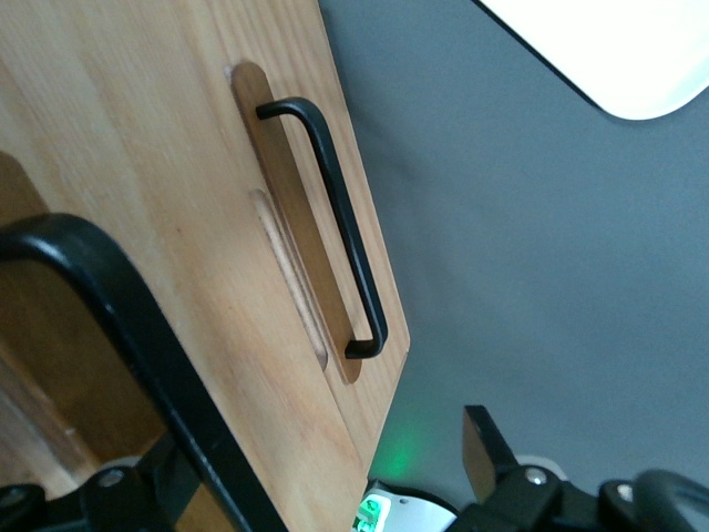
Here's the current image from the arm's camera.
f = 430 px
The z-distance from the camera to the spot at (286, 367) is 0.23 m.
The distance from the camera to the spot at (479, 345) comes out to 0.42 m.
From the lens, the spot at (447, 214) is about 0.36 m away.
